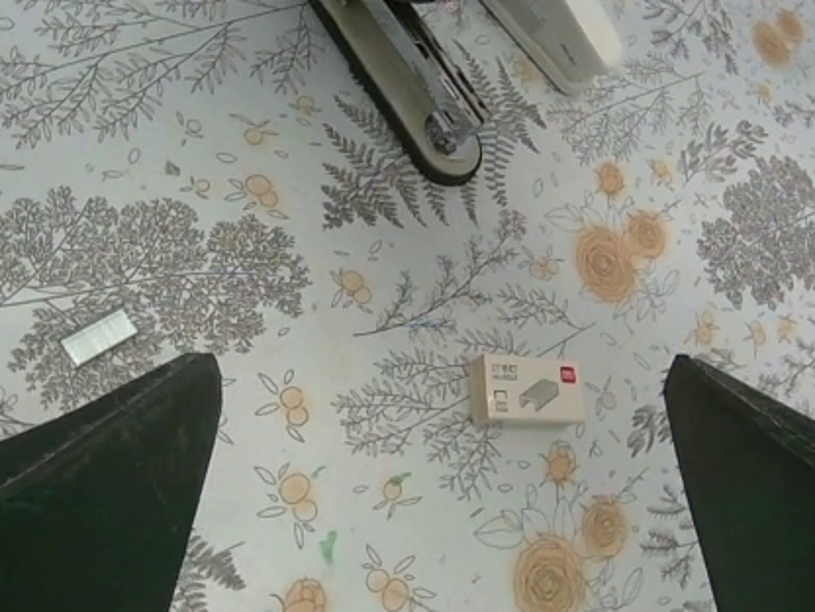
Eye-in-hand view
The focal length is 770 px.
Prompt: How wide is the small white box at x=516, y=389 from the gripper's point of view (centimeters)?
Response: 3.0

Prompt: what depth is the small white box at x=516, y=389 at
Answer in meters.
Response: 0.356

